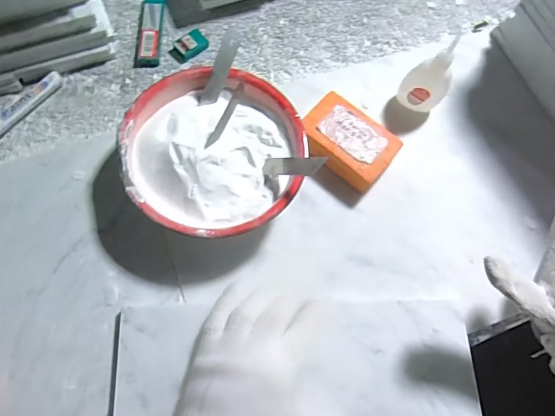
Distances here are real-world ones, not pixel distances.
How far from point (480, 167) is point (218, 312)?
31.3 cm

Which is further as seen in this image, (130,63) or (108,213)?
(130,63)

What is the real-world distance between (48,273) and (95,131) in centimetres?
15.3

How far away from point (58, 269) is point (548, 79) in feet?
1.75

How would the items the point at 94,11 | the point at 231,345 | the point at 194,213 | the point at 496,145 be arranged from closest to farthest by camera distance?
the point at 231,345 → the point at 194,213 → the point at 94,11 → the point at 496,145

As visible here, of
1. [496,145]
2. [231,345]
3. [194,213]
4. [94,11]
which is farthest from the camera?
[496,145]

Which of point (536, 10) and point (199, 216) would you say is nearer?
point (199, 216)

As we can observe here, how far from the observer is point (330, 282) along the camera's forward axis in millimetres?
386

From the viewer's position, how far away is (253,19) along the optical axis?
1.677 ft

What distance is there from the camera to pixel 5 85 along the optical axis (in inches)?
17.25

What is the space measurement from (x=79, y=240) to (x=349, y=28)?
387 mm

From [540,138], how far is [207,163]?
0.36m

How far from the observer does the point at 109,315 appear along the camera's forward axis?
0.37 m

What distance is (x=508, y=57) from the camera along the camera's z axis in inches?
20.08

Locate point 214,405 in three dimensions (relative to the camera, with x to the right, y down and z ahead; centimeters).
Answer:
(-4.6, 14.4, 30.9)

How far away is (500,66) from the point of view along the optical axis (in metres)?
0.50

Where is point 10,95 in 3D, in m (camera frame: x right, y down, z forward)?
(-0.287, -0.121, 0.447)

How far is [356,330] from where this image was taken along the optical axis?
373mm

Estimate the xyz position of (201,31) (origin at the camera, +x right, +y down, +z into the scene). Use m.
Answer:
(-0.088, -0.204, 0.491)

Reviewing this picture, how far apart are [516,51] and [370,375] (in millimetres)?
396

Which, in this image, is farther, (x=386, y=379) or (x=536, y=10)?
(x=536, y=10)

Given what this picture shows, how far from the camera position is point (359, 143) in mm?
420

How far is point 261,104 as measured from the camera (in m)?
0.42
